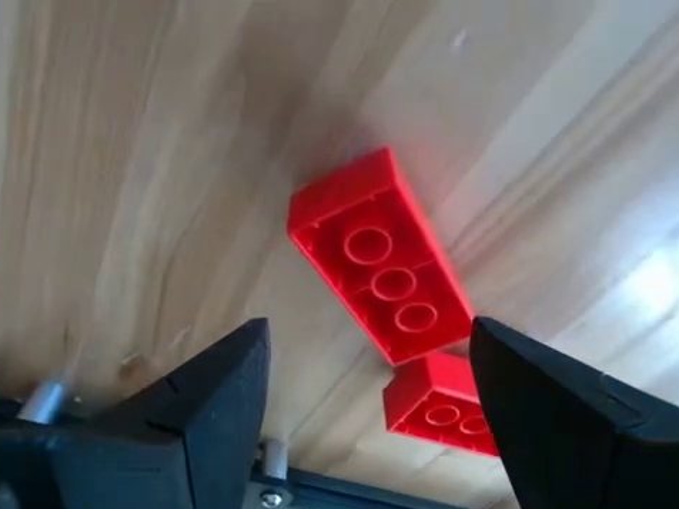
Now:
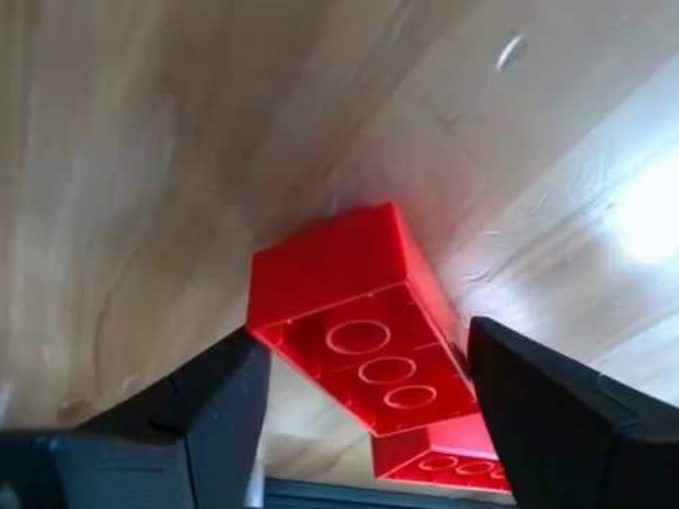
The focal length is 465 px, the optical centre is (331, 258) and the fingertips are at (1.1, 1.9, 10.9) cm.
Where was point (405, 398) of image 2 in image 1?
[412, 319]
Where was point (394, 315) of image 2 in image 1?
[394, 224]
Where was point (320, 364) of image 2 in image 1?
[341, 276]
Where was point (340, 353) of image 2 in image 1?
[355, 263]
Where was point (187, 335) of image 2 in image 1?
[235, 281]
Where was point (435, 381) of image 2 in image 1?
[434, 301]
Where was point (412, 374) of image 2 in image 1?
[415, 289]
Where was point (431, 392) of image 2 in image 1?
[432, 313]
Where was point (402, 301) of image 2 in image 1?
[400, 209]
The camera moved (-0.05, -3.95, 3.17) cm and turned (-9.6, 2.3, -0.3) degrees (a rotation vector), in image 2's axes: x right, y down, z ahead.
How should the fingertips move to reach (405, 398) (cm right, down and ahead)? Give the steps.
In image 1: (412, 319)
Lens distortion: small
Corrected for the turn = (412, 319) rotated by (9.6, -2.3, 0.3) degrees = (392, 241)
Shift in y = 241 − 398 = -157 px
Pixels from centre = 241 − 258 = -17 px
Depth = (focal length × move down − pixels from centre × move ahead) / shift = (465 × (-3.95) − (-17) × 3.17) / (-157) = (-1836.75 − (-53.89)) / (-157) = -1782.86 / (-157) = 11.4 cm
Right of the camera = (x − centre x) × depth / focal length = (405 − 331) × 11.4 / 465 = 1.8 cm
Down from the camera = (y − centre y) × depth / focal length = (398 − 258) × 11.4 / 465 = 3.4 cm
From the fingertips = (right, down, depth) − fingertips = (1.8, 3.4, 11.4) − (1.1, 1.9, 10.9) = (0.7, 1.5, 0.5) cm
If I closed now, would that point be between the fingertips? maybe
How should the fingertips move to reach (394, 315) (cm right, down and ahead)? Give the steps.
In image 1: (394, 224)
Lens distortion: small
Corrected for the turn = (394, 224) rotated by (9.6, -2.3, 0.3) degrees = (377, 145)
Shift in y = 145 − 315 = -170 px
Pixels from centre = 145 − 258 = -113 px
Depth = (focal length × move down − pixels from centre × move ahead) / shift = (465 × (-3.95) − (-113) × 3.17) / (-170) = (-1836.75 − (-358.21)) / (-170) = -1478.54 / (-170) = 8.7 cm
Right of the camera = (x − centre x) × depth / focal length = (394 − 331) × 8.7 / 465 = 1.2 cm
Down from the camera = (y − centre y) × depth / focal length = (315 − 258) × 8.7 / 465 = 1.1 cm
From the fingertips = (right, down, depth) − fingertips = (1.2, 1.1, 8.7) − (1.1, 1.9, 10.9) = (0.1, -0.8, -2.2) cm
If I closed now, would that point be between the fingertips? maybe
